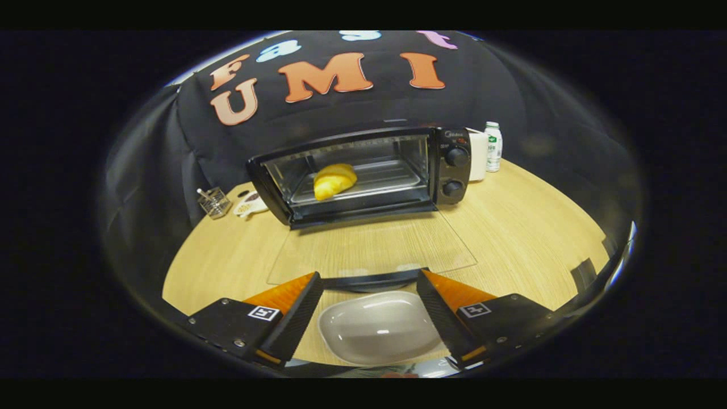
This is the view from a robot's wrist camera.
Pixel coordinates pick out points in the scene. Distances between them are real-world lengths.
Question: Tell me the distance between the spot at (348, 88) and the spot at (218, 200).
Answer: ~83.1 cm

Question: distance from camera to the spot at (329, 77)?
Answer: ~61.8 cm

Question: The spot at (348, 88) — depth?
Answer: ~65.9 cm

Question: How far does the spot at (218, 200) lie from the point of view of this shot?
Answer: ~51.6 cm

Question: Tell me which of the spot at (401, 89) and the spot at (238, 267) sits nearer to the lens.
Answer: the spot at (238, 267)

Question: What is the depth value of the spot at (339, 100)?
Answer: ~70.3 cm

